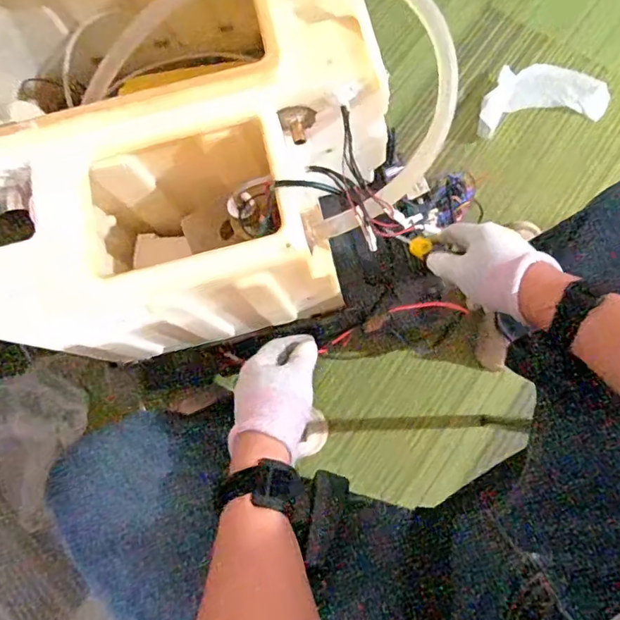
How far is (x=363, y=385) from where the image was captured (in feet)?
3.053

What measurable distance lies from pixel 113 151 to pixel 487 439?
0.763 m

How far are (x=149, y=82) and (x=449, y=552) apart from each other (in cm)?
60.0

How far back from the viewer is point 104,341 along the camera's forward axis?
471mm

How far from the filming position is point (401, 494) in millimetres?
920

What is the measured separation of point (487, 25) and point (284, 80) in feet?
3.165

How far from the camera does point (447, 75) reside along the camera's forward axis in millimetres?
392

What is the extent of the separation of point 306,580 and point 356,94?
38.3 cm

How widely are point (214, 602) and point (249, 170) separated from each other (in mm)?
350

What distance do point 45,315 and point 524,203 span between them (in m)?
0.866

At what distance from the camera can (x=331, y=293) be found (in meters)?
0.509

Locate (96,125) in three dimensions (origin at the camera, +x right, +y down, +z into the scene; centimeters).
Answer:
(-17.4, -15.2, 42.0)

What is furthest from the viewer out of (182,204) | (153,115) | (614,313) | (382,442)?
(382,442)

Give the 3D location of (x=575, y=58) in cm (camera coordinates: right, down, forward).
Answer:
(57.7, -54.5, 103.1)

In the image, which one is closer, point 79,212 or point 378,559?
point 378,559

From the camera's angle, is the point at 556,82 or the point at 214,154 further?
the point at 556,82

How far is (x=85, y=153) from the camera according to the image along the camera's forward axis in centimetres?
42.7

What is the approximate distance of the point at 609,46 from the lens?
1009mm

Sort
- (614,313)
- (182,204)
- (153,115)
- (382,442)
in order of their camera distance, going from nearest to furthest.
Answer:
1. (614,313)
2. (153,115)
3. (182,204)
4. (382,442)

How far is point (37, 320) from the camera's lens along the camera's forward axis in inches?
17.17

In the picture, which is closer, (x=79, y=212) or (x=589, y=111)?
(x=79, y=212)

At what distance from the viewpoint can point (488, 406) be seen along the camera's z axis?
89.1 cm

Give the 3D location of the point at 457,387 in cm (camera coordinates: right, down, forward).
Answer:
(26.9, 13.9, 90.9)
